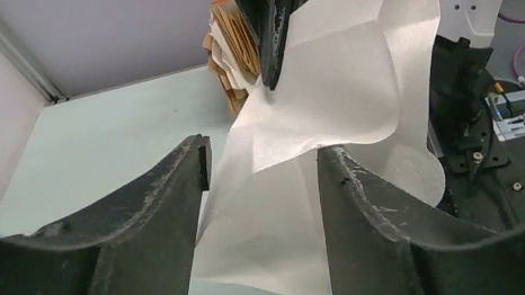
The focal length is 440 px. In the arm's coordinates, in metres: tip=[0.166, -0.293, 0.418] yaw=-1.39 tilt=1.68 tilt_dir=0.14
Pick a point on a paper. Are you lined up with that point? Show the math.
Paper: at (275, 213)
Where the gripper would land, going straight down: (266, 157)
Gap right in the image: about -0.001 m
Gap up in the image: about -0.013 m
Image right, in the arm's axes = (cos(yaw), sin(yaw)) = (cos(-1.39), sin(-1.39)) = (0.180, -0.984)
Image up, in the arm's axes = (-sin(yaw), cos(yaw)) = (0.984, 0.180)
Move = gap right * image right + gap up * image up = -0.001 * (0.180, -0.984) + (-0.013) * (0.984, 0.180) = (-0.013, -0.001) m
New position = tip + move = (0.166, -0.293) + (-0.013, -0.001) = (0.153, -0.294) m
Distance to move = sqrt((-0.013)^2 + (-0.001)^2) = 0.013 m
Lined up (within 0.02 m)? 0.013 < 0.02, so yes
